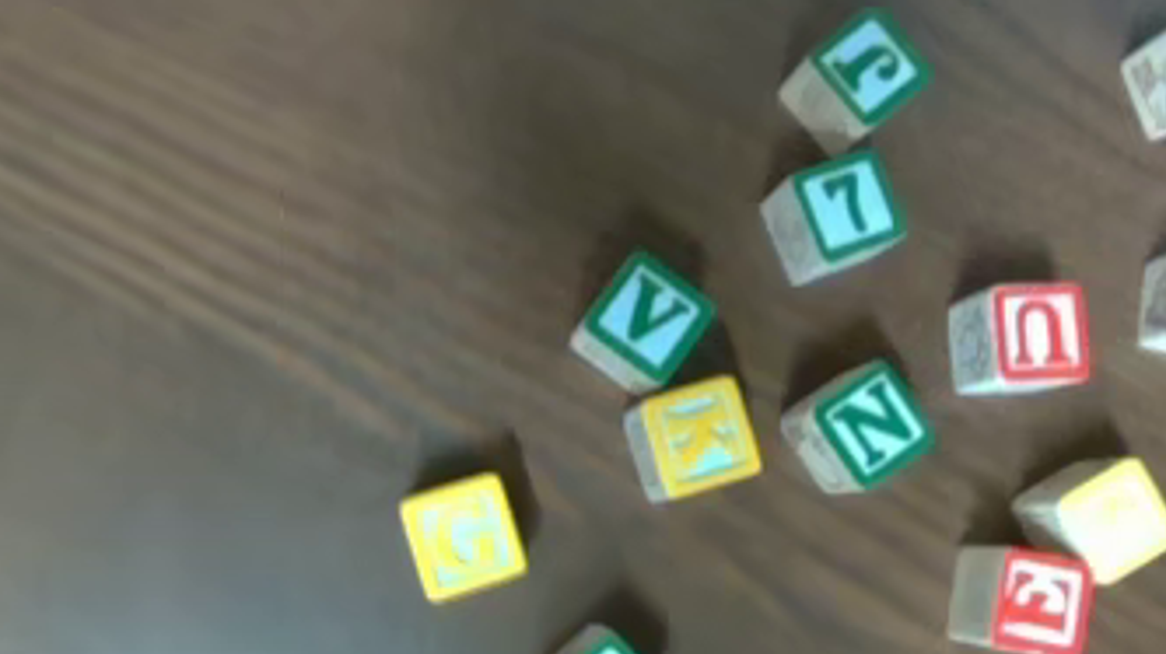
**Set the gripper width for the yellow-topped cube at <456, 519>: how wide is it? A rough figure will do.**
Roughly 1 in.

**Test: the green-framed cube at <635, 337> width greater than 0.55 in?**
yes

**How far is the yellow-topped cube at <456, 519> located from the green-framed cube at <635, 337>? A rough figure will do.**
About 3 in.

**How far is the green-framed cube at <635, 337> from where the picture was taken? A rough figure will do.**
Somewhere near 13 in.

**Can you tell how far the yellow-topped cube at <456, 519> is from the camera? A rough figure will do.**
I'd estimate 13 in.

